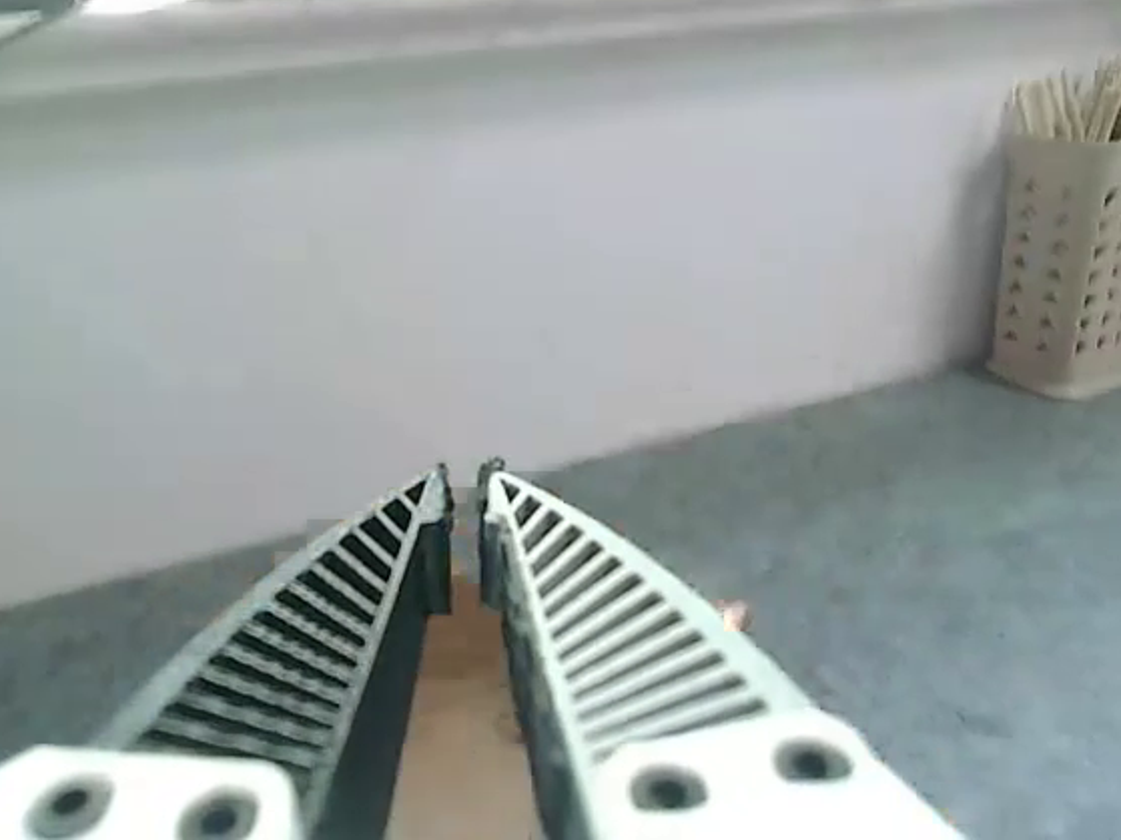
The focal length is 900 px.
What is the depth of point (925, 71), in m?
0.542
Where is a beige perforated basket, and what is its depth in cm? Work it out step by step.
Position in the image: (1067, 329)
Edges: (1063, 398), (1079, 144)
Size in the image = sqrt((1079 - 1063)^2 + (398 - 144)^2) = 255 px
True size: about 16.1 cm
Depth = focal length * true size / size in the image = 900 * 16.1 / 255 = 56.8 cm
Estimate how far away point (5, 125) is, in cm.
39.0
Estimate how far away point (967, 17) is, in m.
0.539
